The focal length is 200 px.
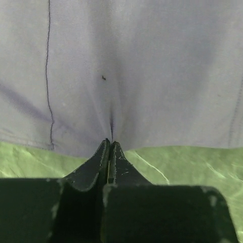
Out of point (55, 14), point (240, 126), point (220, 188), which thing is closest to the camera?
point (55, 14)

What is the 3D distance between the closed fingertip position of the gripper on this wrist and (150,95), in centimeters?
4.8

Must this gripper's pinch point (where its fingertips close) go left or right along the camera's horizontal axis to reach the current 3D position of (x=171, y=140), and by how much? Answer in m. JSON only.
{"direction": "right", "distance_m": 0.049}

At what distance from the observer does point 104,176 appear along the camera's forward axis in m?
0.08

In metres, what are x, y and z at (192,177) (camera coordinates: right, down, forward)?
(0.067, 0.053, 0.185)

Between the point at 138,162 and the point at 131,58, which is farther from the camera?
the point at 138,162

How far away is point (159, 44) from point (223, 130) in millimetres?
87

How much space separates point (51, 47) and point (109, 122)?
0.07 metres

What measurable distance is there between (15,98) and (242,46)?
16.7 cm

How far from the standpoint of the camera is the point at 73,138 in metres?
0.17

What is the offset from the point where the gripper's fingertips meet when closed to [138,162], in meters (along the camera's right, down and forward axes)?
(0.023, 0.018, 0.029)

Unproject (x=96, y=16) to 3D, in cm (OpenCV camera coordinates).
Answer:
(-1.6, -6.7, 12.5)

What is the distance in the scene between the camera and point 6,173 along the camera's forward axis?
186 mm

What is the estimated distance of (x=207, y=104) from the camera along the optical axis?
0.15m

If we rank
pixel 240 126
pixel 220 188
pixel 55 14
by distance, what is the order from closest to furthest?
pixel 55 14 < pixel 240 126 < pixel 220 188

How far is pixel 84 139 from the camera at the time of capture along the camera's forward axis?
16.7 centimetres

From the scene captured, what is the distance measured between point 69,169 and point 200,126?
12.2 centimetres

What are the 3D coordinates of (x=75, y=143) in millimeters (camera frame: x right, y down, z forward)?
(-40, 19, 169)

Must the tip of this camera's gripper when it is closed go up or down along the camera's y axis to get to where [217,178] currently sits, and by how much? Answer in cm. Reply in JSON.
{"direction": "down", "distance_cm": 3.5}

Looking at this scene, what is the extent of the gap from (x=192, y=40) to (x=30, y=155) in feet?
0.53

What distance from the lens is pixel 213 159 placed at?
6.93 inches

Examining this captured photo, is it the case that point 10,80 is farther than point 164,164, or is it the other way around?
point 164,164

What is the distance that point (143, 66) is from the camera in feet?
0.46

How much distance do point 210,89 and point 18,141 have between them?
0.16 m

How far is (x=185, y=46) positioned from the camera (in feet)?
0.44

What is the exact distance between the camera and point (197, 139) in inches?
6.55
